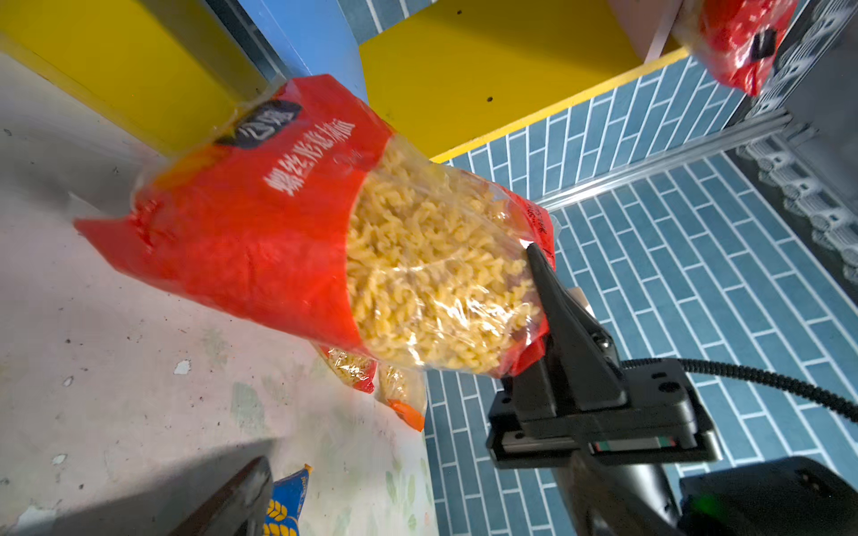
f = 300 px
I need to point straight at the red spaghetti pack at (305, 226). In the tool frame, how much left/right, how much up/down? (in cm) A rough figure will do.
left: 4 cm, then up: 6 cm
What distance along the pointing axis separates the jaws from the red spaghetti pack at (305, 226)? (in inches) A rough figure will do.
2 in
